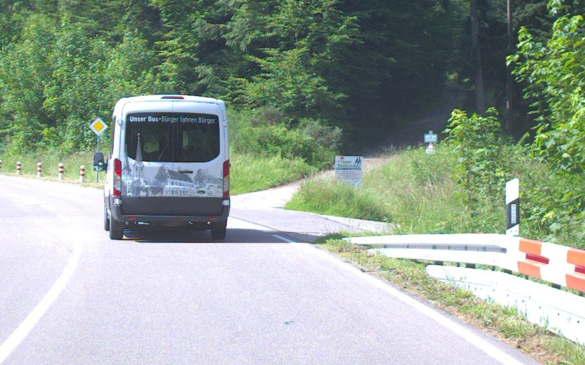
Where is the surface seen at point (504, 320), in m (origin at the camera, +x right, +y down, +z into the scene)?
(1.83, 1.18, 14.32)

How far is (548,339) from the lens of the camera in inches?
520

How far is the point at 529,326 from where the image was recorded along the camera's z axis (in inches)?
538

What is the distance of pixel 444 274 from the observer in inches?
770

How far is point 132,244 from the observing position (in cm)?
2623

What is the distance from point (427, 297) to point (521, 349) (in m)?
4.42

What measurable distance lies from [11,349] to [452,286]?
6.61 m

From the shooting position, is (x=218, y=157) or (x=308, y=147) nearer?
(x=218, y=157)

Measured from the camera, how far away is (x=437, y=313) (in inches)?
610

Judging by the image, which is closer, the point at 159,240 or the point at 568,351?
the point at 568,351

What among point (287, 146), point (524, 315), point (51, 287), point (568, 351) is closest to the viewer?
point (568, 351)

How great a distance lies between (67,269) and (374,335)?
7.76 m

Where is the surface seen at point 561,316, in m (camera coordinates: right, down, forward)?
(2.19, 1.09, 13.60)

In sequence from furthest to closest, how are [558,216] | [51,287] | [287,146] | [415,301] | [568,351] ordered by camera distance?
1. [287,146]
2. [558,216]
3. [51,287]
4. [415,301]
5. [568,351]

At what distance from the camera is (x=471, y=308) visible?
15810 millimetres

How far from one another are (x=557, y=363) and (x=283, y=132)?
66.2 meters

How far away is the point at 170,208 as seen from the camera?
26.8 m

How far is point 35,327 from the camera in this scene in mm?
14102

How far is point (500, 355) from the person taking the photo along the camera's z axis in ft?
40.6

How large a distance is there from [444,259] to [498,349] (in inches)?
283

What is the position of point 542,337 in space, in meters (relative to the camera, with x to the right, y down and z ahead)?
(1.98, 1.22, 13.24)

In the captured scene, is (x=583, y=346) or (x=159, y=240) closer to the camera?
(x=583, y=346)

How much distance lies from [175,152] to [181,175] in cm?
40
